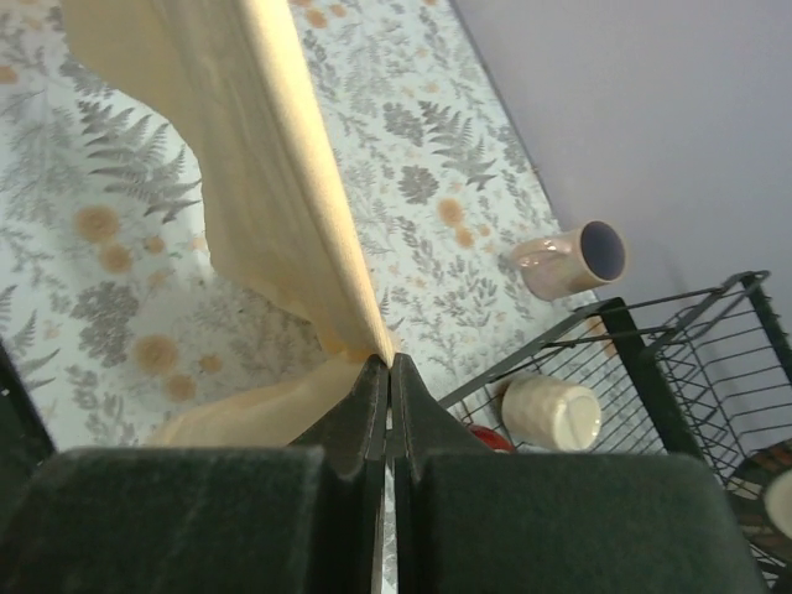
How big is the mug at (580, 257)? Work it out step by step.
Real size ≈ 13.9 cm
Opposite edges: (522, 276), (623, 245)
Size in pixels = sqrt((623 - 522)^2 + (276 - 245)^2) = 106 px
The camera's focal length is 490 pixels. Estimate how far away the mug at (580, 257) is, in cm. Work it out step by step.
Distance from the camera = focal length * real size / size in pixels = 490 * 13.9 / 106 = 64.3 cm
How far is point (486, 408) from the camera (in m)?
0.624
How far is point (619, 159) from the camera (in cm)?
67.1
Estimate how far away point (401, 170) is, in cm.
66.0
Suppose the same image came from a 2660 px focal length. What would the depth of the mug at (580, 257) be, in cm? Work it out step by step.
Distance from the camera = focal length * real size / size in pixels = 2660 * 13.9 / 106 = 348.8 cm
